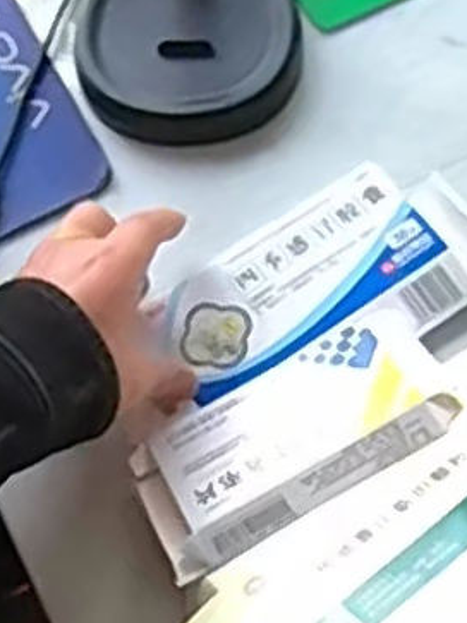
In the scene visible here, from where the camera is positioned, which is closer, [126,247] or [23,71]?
[126,247]

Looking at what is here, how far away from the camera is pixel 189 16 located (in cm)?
62.4

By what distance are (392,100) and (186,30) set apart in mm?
118

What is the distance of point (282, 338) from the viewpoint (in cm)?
54.8

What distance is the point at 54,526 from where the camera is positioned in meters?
0.513

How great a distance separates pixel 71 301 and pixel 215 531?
0.397 ft

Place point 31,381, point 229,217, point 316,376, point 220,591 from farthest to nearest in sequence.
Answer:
point 229,217, point 316,376, point 220,591, point 31,381

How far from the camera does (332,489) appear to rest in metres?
0.488

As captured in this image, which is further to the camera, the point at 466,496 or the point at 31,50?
the point at 31,50

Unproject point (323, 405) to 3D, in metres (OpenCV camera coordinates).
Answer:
(0.041, 0.044, 0.512)

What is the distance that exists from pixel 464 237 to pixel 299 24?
15.7 centimetres

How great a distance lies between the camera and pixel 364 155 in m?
0.596

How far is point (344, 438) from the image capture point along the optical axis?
496 mm

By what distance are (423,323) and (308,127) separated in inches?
5.24

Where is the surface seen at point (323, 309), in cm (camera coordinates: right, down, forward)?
(4.4, -0.1, 55.1)

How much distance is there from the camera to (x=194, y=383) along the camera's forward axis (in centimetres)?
54.1

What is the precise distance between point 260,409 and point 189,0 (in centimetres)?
24.7

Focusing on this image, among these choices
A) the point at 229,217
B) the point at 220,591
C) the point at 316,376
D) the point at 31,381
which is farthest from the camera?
the point at 229,217

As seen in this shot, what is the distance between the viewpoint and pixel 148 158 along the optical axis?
1.990ft

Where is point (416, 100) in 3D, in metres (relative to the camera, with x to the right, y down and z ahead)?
(0.099, -0.114, 0.613)

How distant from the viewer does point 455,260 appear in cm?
55.4

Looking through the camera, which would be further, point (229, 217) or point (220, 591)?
point (229, 217)

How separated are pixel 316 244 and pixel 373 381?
89 mm
